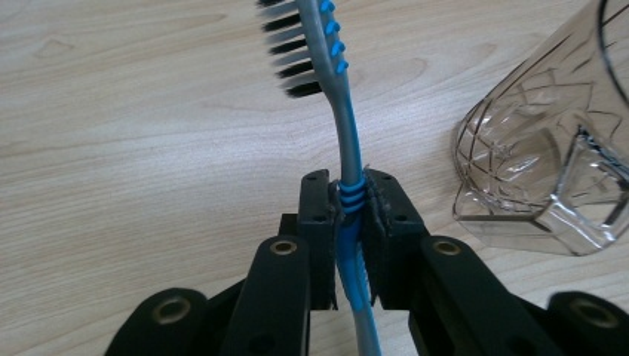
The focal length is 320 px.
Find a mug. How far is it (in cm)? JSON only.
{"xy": [551, 149], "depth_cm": 11.9}
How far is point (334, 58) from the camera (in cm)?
7.8
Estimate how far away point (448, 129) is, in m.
0.197
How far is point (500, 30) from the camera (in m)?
0.216
